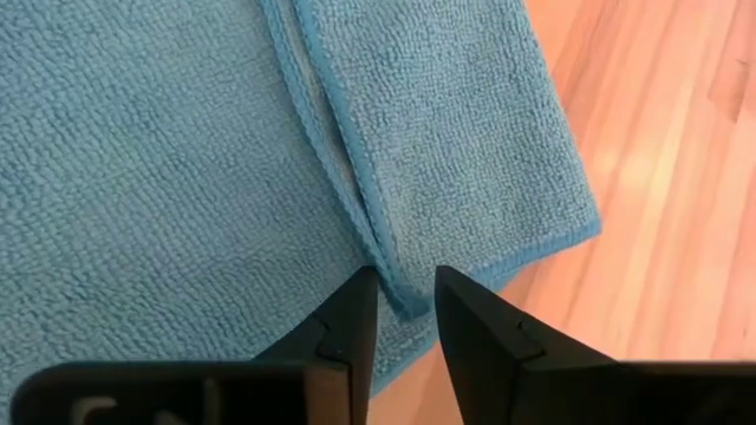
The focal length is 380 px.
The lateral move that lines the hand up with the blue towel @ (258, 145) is 45 millimeters to the left.
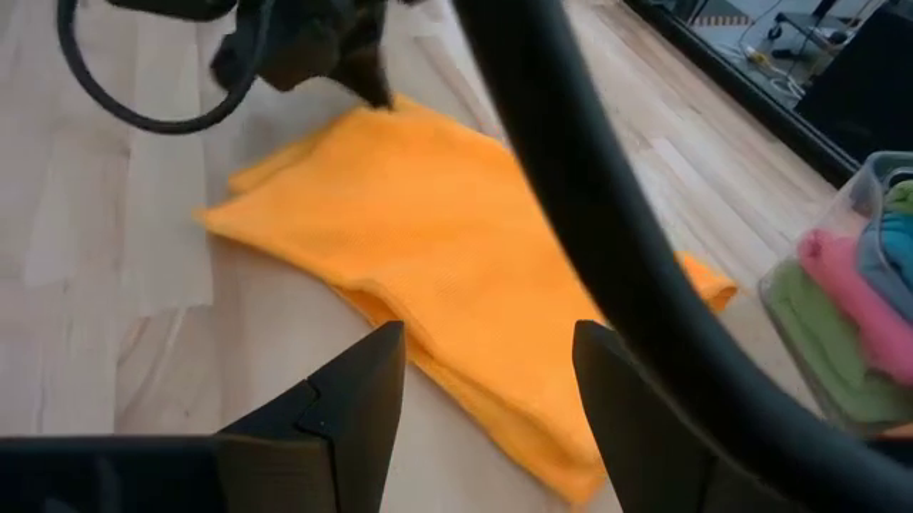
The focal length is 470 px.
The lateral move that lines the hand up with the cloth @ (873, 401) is 221 millimeters to the right.
